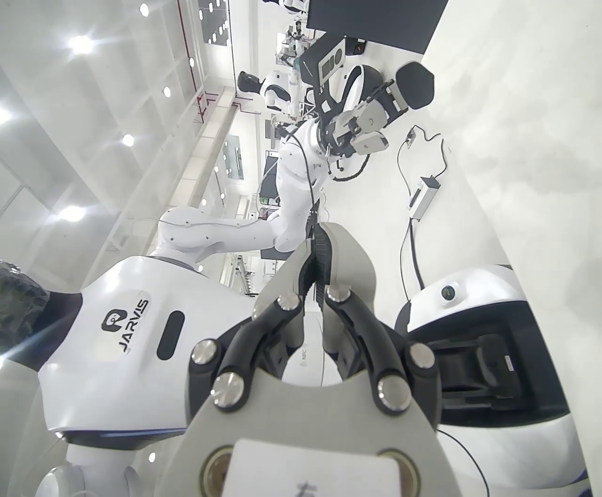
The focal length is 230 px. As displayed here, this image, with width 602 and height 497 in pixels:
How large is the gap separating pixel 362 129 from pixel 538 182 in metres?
0.202

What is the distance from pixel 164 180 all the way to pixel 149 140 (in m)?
0.830

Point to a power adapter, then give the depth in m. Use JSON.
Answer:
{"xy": [423, 191], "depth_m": 1.366}

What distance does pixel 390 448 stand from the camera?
4.7cm

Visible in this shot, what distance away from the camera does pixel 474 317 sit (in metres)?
0.658

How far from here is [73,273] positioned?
3106mm

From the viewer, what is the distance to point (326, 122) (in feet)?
1.112

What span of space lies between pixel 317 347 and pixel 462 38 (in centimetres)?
59.9

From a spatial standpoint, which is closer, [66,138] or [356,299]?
[356,299]

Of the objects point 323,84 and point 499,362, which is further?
point 499,362

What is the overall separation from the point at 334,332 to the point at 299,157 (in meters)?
0.364

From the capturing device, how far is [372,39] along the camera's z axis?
1.342 meters

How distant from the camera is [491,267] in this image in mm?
669

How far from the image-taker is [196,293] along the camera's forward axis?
0.389 meters

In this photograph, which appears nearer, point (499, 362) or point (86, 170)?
point (499, 362)

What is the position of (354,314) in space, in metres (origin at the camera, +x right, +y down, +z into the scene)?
(0.018, 0.027, 0.077)

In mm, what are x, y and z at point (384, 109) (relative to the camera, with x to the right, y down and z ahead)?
(111, -168, 300)

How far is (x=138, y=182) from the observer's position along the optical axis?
13.570 ft

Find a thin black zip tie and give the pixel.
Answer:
(323,359)
